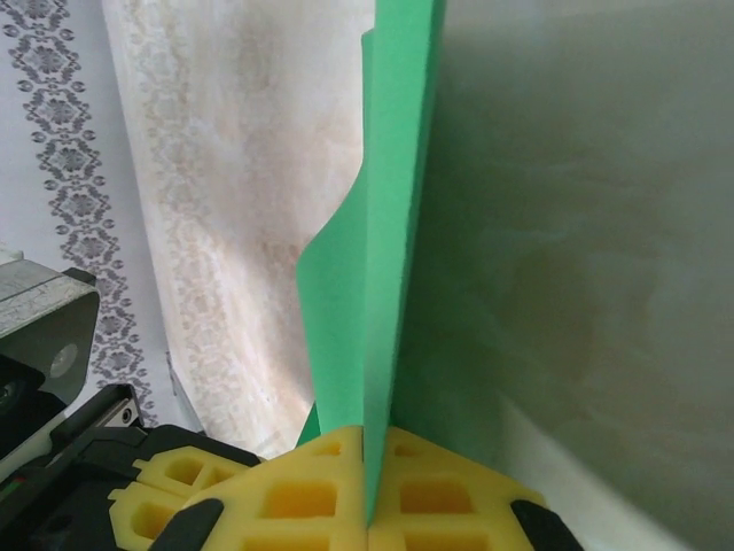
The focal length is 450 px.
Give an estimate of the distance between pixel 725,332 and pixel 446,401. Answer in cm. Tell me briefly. Best guess: 7.1 centimeters.
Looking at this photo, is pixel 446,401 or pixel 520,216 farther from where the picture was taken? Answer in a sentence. Pixel 446,401 is the more distant one.
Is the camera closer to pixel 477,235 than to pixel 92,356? yes
